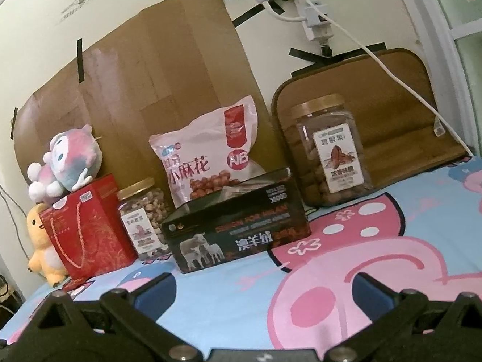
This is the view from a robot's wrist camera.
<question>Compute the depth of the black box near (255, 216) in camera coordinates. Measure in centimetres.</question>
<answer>35.2</answer>
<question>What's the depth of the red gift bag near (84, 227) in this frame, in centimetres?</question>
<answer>48.9</answer>
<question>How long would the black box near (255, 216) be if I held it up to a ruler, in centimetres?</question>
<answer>19.7</answer>
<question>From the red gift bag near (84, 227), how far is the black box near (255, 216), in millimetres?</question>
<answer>400</answer>
